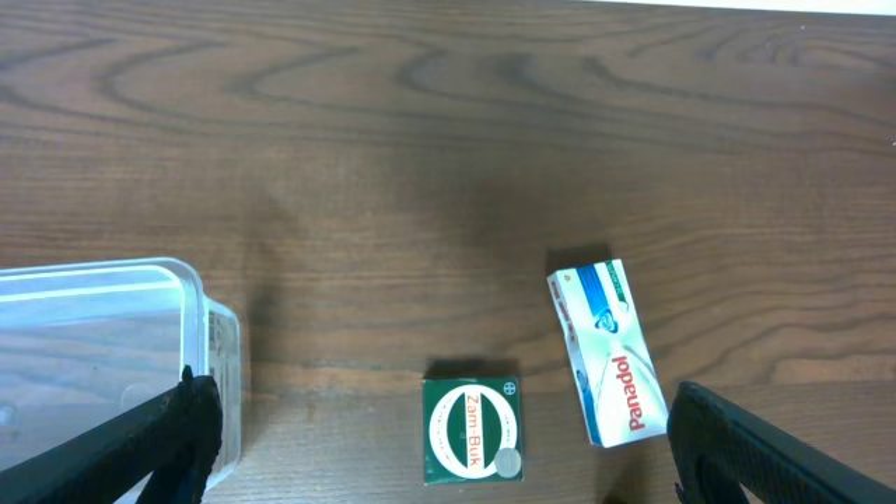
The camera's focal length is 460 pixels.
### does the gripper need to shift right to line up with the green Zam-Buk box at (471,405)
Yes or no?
yes

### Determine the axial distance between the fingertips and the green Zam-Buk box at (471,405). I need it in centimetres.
15.1 cm

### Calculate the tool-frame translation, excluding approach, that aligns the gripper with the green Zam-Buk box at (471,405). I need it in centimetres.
1.6 cm right / 13.9 cm down

